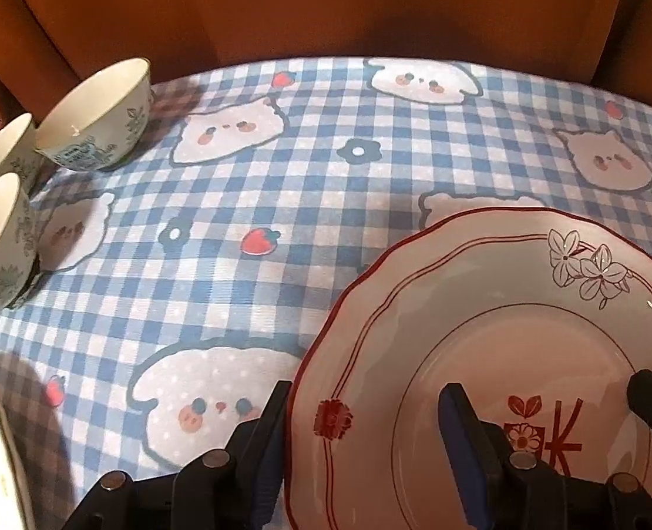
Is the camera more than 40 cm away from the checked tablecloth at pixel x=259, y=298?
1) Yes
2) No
2
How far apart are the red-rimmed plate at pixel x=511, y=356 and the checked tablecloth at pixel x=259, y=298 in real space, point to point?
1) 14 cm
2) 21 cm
1
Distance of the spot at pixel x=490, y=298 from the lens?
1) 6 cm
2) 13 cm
2
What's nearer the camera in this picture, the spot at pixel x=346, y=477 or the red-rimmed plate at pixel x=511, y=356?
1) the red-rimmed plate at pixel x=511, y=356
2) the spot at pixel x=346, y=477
2
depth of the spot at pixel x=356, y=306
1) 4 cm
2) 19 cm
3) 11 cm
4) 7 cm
3
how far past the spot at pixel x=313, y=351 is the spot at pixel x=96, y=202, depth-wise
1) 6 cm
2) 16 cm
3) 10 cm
2
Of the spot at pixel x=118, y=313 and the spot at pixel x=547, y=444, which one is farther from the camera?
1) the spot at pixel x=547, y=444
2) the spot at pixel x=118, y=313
2
